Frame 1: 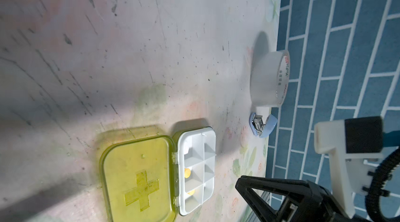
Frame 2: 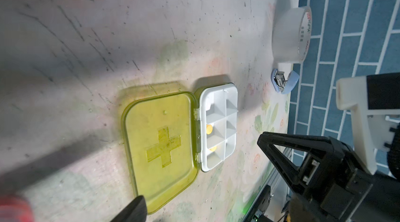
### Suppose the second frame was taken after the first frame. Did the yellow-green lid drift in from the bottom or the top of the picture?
the bottom

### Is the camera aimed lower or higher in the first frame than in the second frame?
higher

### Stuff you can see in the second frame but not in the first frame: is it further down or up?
down

